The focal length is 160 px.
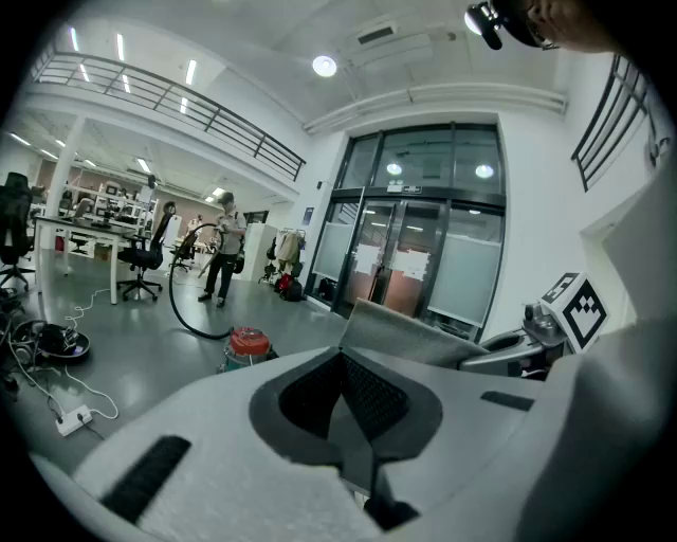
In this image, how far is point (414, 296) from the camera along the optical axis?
2496 millimetres

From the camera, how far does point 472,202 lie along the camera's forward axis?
2.04m

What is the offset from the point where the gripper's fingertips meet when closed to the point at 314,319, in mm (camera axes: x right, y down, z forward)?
(-434, 810, 2586)

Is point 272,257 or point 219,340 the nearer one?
point 219,340

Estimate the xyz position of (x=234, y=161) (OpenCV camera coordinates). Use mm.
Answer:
(-2280, -2360, 2711)

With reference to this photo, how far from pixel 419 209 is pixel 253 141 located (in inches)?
161.20

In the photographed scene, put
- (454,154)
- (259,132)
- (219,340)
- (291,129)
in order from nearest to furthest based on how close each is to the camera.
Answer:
(219,340)
(454,154)
(259,132)
(291,129)

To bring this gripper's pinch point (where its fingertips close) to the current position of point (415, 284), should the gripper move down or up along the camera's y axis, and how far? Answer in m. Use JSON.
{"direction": "down", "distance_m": 0.189}

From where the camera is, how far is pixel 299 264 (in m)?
3.37

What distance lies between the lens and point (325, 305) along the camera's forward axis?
3.52 meters

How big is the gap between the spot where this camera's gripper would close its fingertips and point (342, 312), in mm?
3282

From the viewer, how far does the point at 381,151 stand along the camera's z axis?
3306 mm

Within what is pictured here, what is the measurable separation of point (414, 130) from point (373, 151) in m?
1.13

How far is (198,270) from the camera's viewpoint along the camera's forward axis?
3.57 m

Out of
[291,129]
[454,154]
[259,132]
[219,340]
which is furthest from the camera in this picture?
[291,129]

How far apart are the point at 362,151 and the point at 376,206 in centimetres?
190.8

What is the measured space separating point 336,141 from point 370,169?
58.63 inches

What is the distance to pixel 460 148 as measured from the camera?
7.502 ft

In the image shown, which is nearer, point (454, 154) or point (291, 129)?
point (454, 154)

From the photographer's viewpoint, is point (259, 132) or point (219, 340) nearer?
point (219, 340)

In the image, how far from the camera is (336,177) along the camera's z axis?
3.79m

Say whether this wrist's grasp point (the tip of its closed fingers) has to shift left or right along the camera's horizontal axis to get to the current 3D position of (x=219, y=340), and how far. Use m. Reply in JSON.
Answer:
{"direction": "left", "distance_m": 1.191}

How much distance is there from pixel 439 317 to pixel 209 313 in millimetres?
3287

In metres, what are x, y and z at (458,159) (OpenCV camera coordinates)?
(2.338, -2.167, 2.320)

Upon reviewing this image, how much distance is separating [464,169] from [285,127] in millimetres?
4595

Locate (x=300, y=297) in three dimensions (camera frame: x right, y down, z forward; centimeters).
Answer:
(-86.3, 64.0, 352.0)

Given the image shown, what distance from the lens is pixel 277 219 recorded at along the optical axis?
473.0 centimetres
